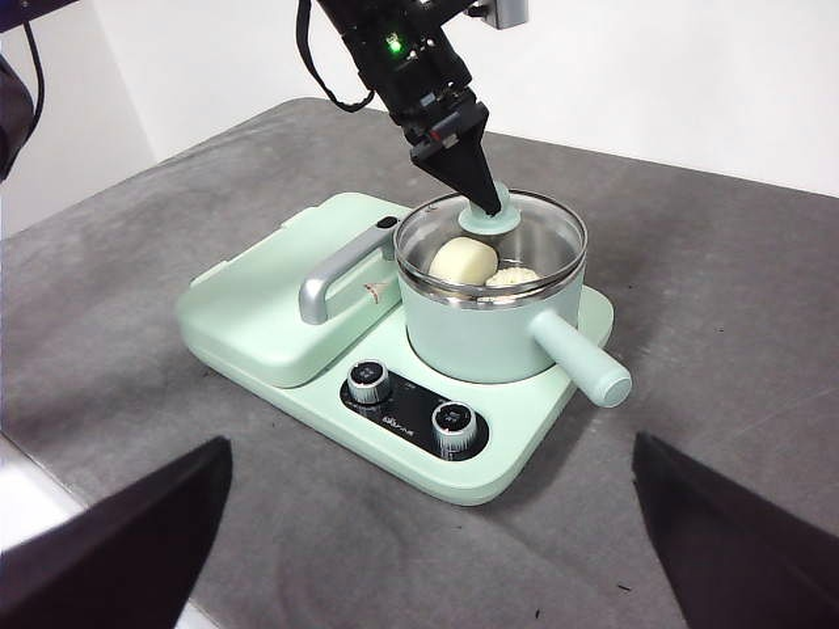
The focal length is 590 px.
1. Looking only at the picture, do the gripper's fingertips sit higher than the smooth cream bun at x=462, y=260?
no
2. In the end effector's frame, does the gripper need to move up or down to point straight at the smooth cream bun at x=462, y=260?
down
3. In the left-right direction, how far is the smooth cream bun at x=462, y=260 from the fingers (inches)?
right by 1.1 inches
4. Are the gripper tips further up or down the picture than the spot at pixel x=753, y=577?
up
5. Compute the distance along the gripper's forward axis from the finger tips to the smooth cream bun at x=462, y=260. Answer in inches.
14.7 inches
